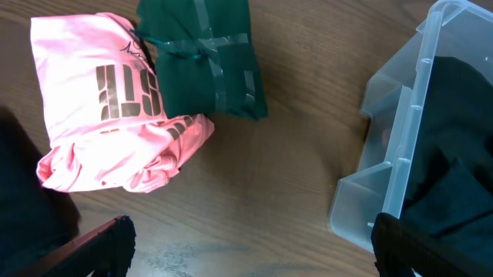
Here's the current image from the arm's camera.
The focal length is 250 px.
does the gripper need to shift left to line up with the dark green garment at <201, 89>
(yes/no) yes
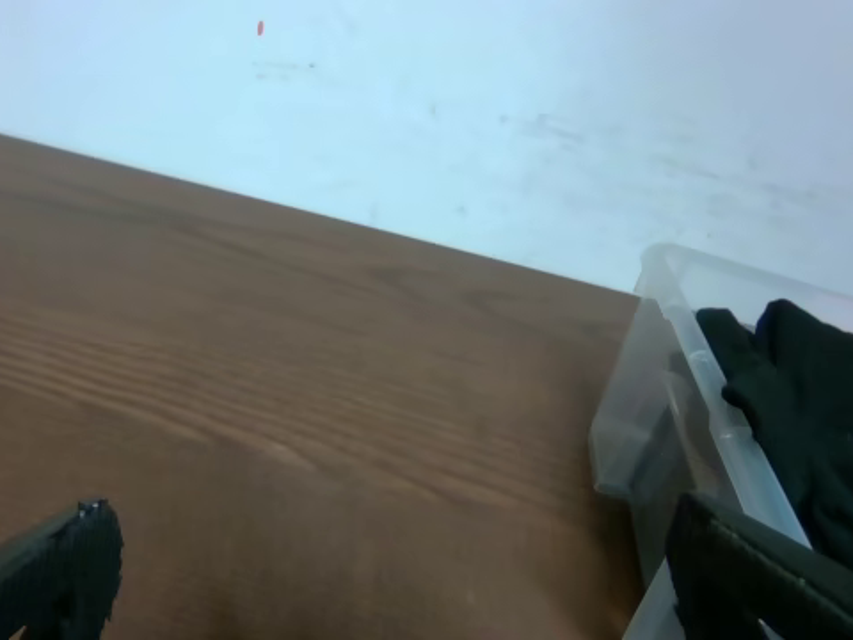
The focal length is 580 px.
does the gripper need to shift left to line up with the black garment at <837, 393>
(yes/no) no
